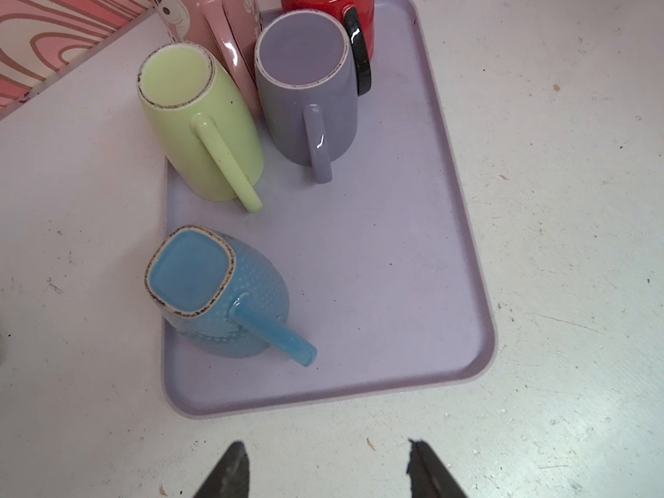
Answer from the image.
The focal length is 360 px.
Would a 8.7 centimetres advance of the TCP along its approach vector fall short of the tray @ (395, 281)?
yep
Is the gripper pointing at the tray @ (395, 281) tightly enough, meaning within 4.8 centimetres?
nope
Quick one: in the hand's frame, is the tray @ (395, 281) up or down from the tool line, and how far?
6.0 centimetres down
